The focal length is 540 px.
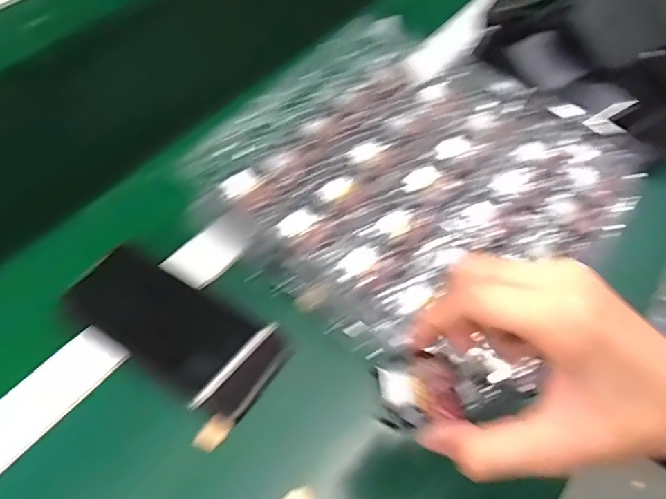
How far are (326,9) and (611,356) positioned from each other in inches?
57.12

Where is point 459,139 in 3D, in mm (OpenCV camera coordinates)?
(110, -95, 477)

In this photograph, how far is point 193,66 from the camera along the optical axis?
872 mm

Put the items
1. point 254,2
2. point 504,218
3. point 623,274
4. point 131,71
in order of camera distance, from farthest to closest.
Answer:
1. point 254,2
2. point 131,71
3. point 623,274
4. point 504,218

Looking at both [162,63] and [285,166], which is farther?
[162,63]

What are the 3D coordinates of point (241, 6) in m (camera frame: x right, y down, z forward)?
(-0.216, -0.577, 1.345)

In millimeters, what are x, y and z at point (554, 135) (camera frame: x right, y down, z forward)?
(193, -99, 476)

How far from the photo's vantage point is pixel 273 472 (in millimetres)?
621

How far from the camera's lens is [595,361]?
0.745 ft

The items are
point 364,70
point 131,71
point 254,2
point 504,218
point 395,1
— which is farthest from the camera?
point 395,1

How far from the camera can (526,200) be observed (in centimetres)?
43.9

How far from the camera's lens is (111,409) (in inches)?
22.98

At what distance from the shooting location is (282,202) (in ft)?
1.355

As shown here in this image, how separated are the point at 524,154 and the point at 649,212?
0.193m

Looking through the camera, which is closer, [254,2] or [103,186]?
[103,186]

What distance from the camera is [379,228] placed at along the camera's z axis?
1.371 ft

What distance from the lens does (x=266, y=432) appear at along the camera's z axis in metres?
0.634

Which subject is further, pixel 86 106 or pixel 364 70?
pixel 86 106

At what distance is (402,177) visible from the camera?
1.480ft

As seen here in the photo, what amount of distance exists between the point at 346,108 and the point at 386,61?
0.072 meters

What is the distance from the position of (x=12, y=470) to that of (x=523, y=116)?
572mm

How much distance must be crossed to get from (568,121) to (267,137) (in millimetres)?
259

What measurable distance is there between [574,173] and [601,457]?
279 millimetres
